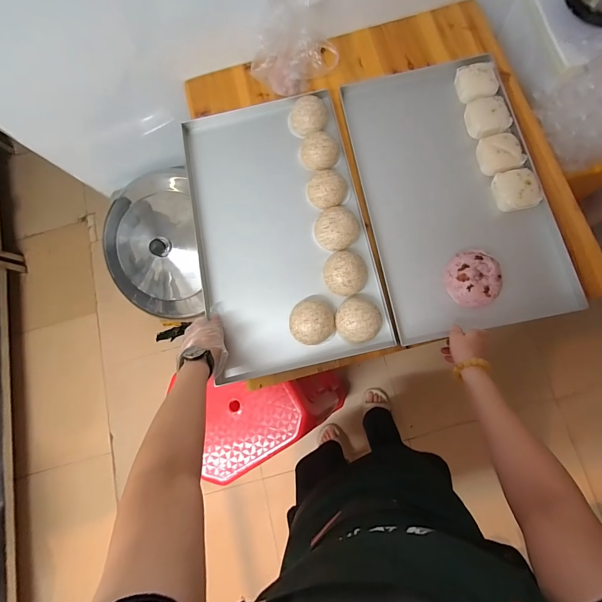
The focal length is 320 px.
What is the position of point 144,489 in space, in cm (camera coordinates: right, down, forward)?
(-16.0, 19.5, 36.6)

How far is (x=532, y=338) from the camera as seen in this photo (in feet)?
4.10

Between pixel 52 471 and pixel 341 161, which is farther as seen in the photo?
pixel 52 471

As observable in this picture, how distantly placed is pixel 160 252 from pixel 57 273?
963mm

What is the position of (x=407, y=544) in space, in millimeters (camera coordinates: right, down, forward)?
(100, 220, 300)

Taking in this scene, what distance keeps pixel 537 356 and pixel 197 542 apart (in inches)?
55.77

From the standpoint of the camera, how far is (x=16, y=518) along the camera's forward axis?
4.706ft

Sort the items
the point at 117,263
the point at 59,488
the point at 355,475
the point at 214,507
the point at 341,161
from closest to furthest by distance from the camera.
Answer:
the point at 341,161
the point at 355,475
the point at 117,263
the point at 214,507
the point at 59,488

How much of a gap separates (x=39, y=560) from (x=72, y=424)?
493mm

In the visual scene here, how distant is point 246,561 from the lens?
133.1 cm

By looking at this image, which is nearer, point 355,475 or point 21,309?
point 355,475

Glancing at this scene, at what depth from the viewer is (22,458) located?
1.50m

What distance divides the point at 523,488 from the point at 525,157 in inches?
23.58

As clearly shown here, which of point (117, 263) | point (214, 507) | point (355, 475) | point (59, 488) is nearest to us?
point (355, 475)

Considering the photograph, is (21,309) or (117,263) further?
(21,309)

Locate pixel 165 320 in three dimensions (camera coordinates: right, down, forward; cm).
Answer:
(-48.4, 6.3, 122.4)

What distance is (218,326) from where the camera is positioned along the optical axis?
0.65 metres

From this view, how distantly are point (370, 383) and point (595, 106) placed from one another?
3.634 ft

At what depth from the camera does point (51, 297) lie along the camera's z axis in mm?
1590

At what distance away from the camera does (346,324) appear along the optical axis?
603mm

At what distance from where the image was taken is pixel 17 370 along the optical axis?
1539 millimetres

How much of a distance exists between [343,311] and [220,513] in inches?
46.57

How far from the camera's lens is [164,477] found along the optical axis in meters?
0.39
